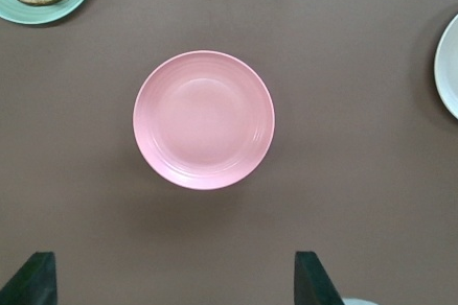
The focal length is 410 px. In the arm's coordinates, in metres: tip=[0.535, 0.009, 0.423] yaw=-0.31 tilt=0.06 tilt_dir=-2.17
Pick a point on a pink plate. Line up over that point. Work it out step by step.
Pink plate: at (203, 119)
Spot straight below the gripper: (200, 106)
Error right in the picture ≈ 0.004 m
Error up in the picture ≈ -0.019 m
Picture right, in the arm's axes = (cos(yaw), sin(yaw)) = (cos(-0.31), sin(-0.31)) = (0.952, -0.305)
Picture up, in the arm's axes = (-sin(yaw), cos(yaw)) = (0.305, 0.952)
Move = error right × picture right + error up × picture up = 0.004 × (0.952, -0.305) + (-0.019) × (0.305, 0.952) = (-0.002, -0.019) m
New position = tip + move = (0.535, 0.009) + (-0.002, -0.019) = (0.533, -0.010) m
Distance to move = √((-0.002)² + (-0.019)²) = 0.019 m
Lined up to begin with (within 0.02 m)? 0.019 < 0.02, so yes
